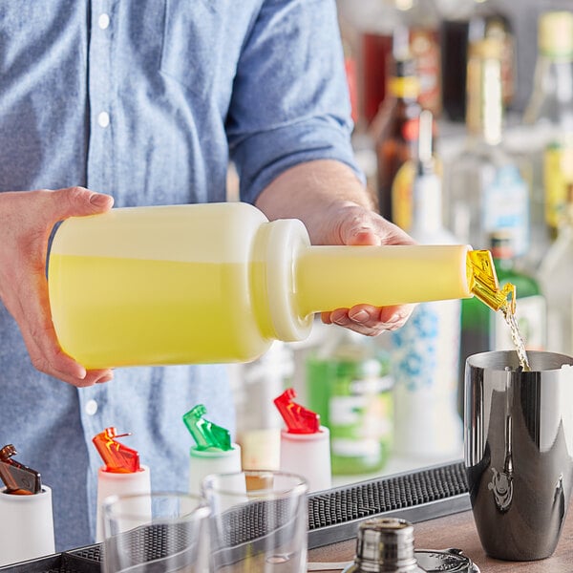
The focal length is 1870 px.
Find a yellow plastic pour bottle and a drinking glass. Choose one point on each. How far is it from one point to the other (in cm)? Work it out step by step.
Yellow plastic pour bottle: pixel (220, 283), depth ≈ 117.3 cm
Drinking glass: pixel (258, 521), depth ≈ 109.0 cm
Difference across the image ≈ 14.1 cm
Depth difference = 117.3 - 109.0 = 8.3 cm
Straight-line distance = sqrt(difference across the image^2 + depth difference^2) = sqrt(14.1^2 + 8.3^2) = 16.4 cm
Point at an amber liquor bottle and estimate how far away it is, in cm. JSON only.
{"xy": [395, 128], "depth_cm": 206.4}
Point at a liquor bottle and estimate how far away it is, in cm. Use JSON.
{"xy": [427, 337], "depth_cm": 195.5}
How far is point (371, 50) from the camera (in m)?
2.16
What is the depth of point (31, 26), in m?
1.44
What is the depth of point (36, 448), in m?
1.49
